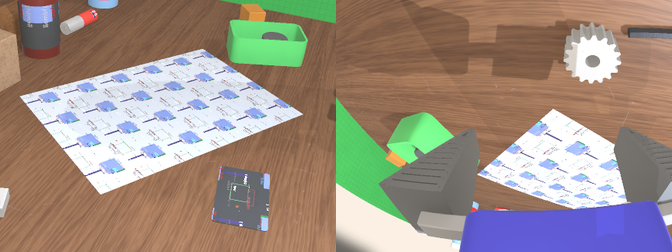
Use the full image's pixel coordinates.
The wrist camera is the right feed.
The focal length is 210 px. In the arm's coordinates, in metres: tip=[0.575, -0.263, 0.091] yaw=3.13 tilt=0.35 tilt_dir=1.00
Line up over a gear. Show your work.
Gear: pixel (592, 47)
Where the gripper would land: (559, 67)
Offset right in the picture ~ 0.017 m
Offset up in the picture ~ 0.029 m
Picture right, in the arm's axes = (cos(yaw), sin(yaw)) = (cos(3.13), sin(3.13)) = (-1.000, 0.012)
Picture up, in the arm's axes = (-sin(yaw), cos(yaw)) = (-0.012, -1.000)
Move = offset right * picture right + offset up * picture up = 0.017 * (-1.000, 0.012) + 0.029 * (-0.012, -1.000) = (-0.017, -0.029) m
New position = tip + move = (0.575, -0.263) + (-0.017, -0.029) = (0.558, -0.292) m
Length of the move = sqrt((-0.017)**2 + (-0.029)**2) = 0.034 m
Already lined up (within 0.02 m)? 0.034 >= 0.02, so no
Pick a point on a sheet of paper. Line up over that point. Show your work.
Sheet of paper: pixel (561, 165)
Where the gripper would land: (559, 67)
Offset right in the picture ~ 0.018 m
Offset up in the picture ~ -0.140 m
Picture right, in the arm's axes = (cos(yaw), sin(yaw)) = (cos(3.13), sin(3.13)) = (-1.000, 0.012)
Picture up, in the arm's axes = (-sin(yaw), cos(yaw)) = (-0.012, -1.000)
Move = offset right * picture right + offset up * picture up = 0.018 * (-1.000, 0.012) + (-0.140) * (-0.012, -1.000) = (-0.016, 0.140) m
New position = tip + move = (0.575, -0.263) + (-0.016, 0.140) = (0.559, -0.123) m
Length of the move = sqrt((-0.016)**2 + 0.140**2) = 0.141 m
Already lined up (within 0.02 m)? 0.141 >= 0.02, so no
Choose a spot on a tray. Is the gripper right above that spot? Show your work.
Tray: pixel (417, 135)
Where the gripper would land: (559, 67)
Offset right in the picture ~ -0.133 m
Offset up in the picture ~ -0.074 m
Picture right, in the arm's axes = (cos(yaw), sin(yaw)) = (cos(3.13), sin(3.13)) = (-1.000, 0.012)
Picture up, in the arm's axes = (-sin(yaw), cos(yaw)) = (-0.012, -1.000)
Move = offset right * picture right + offset up * picture up = -0.133 * (-1.000, 0.012) + (-0.074) * (-0.012, -1.000) = (0.134, 0.072) m
New position = tip + move = (0.575, -0.263) + (0.134, 0.072) = (0.709, -0.191) m
Length of the move = sqrt(0.134**2 + 0.072**2) = 0.152 m
Lined up (within 0.02 m)? 0.152 >= 0.02, so no
